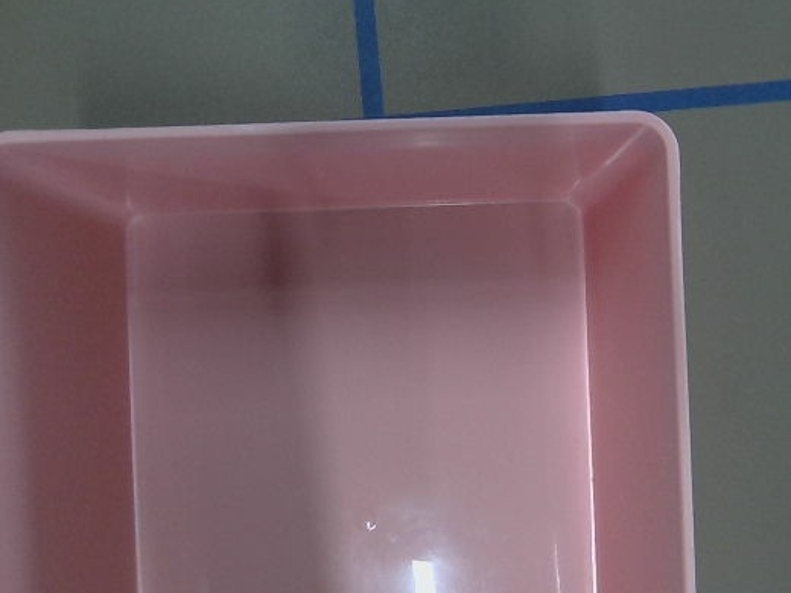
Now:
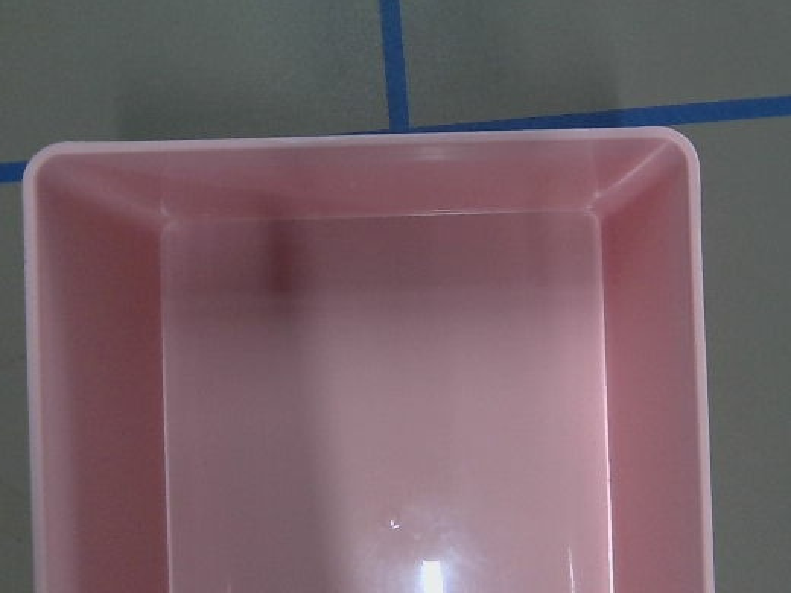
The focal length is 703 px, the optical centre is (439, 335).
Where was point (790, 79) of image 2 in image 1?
[778, 64]
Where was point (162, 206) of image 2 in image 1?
[125, 198]
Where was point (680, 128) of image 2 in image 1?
[662, 114]
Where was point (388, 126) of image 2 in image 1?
[362, 114]
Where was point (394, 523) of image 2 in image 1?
[370, 525]
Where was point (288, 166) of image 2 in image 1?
[250, 155]
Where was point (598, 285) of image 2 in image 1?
[580, 278]
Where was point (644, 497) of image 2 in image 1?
[626, 498]
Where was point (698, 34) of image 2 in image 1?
[683, 17]
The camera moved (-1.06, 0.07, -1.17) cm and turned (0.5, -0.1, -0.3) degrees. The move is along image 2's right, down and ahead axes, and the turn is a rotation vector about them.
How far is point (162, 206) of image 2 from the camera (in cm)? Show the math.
Same point in image 1: (125, 198)
Lens distortion: small
Corrected for the turn = (125, 198) rotated by (-0.5, 0.1, 0.3) degrees = (128, 203)
Parallax in x = 128 − 162 = -34 px
Pixels from centre = 128 − 439 = -311 px
Depth = (focal length × move right − pixels from centre × move ahead) / parallax = (703 × (-1.06) − (-311) × (-1.17)) / (-34) = (-745.18 − 363.87) / (-34) = -1109.05 / (-34) = 32.6 cm
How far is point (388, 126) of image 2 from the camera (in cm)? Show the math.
Same point in image 1: (362, 114)
Lens distortion: small
Corrected for the turn = (362, 114) rotated by (-0.5, 0.1, 0.3) degrees = (365, 120)
Parallax in x = 365 − 388 = -23 px
Pixels from centre = 365 − 439 = -74 px
Depth = (focal length × move right − pixels from centre × move ahead) / parallax = (703 × (-1.06) − (-74) × (-1.17)) / (-23) = (-745.18 − 86.58) / (-23) = -831.76 / (-23) = 36.2 cm
